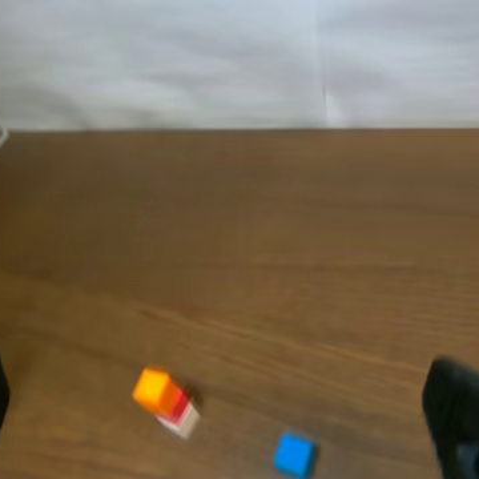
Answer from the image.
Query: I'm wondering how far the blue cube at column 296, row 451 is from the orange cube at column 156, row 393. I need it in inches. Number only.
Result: 4.9
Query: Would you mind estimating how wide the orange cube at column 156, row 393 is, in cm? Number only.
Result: 3.8
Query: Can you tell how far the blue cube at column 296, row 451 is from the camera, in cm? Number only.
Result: 35.7
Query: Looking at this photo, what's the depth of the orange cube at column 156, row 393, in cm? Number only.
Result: 37.5
